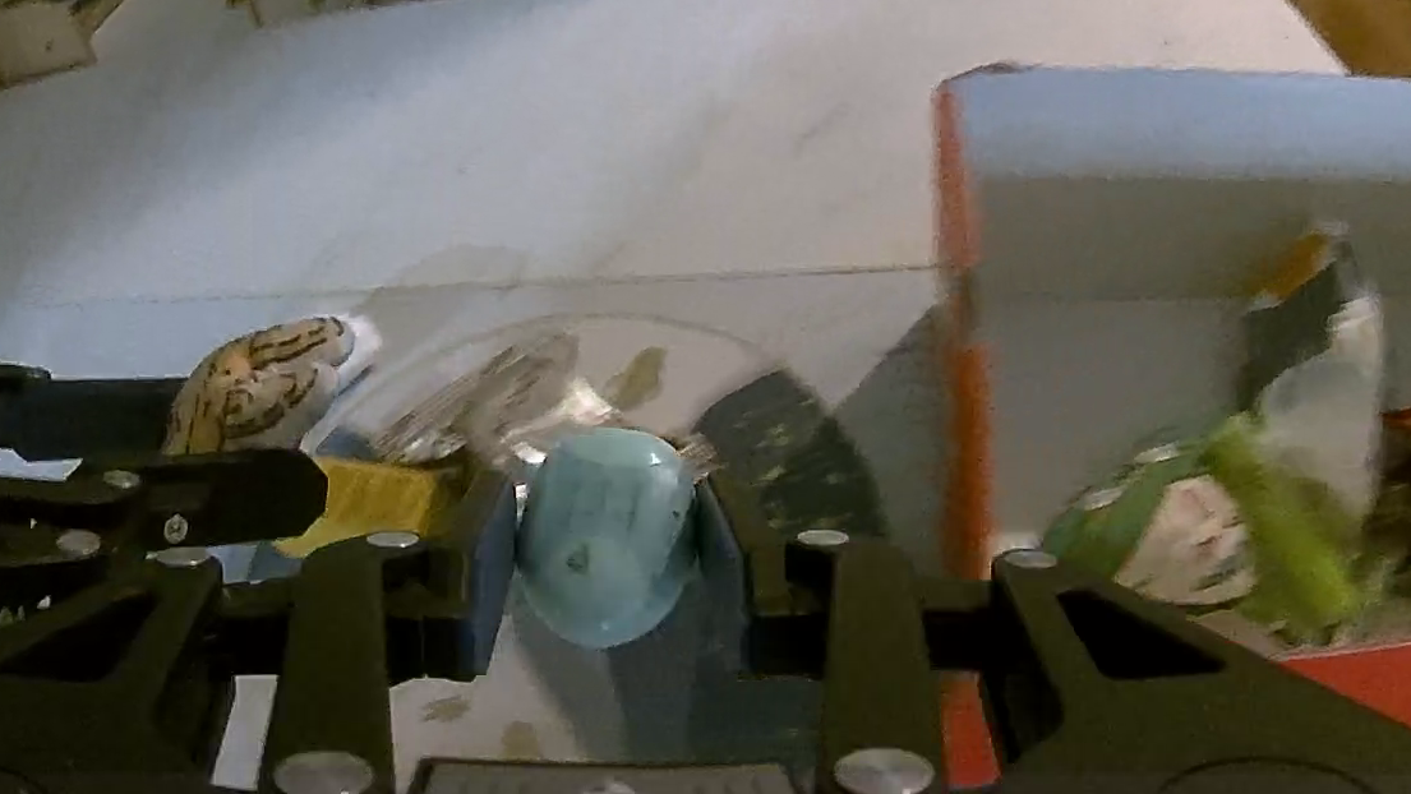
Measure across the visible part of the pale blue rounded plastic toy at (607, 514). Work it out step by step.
True size: about 3.4 cm
Edges: (607, 426), (607, 649)
Apparent size = 649 - 426 = 223 px
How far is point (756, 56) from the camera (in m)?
0.54
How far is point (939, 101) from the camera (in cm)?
30.8
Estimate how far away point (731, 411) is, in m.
0.37
